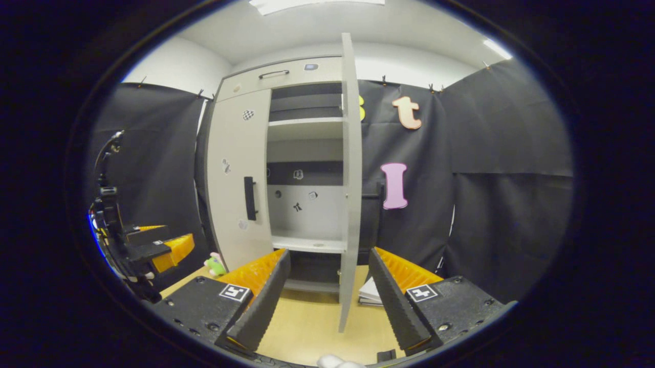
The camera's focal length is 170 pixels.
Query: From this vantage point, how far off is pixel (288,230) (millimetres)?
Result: 800 millimetres.
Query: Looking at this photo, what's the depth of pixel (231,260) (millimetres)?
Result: 521 millimetres.
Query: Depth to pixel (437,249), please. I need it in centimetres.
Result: 94.0 centimetres.
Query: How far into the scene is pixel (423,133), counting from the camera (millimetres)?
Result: 913 millimetres.
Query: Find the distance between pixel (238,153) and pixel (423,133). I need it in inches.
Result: 42.2 inches.
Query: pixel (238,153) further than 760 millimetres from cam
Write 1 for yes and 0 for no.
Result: 0
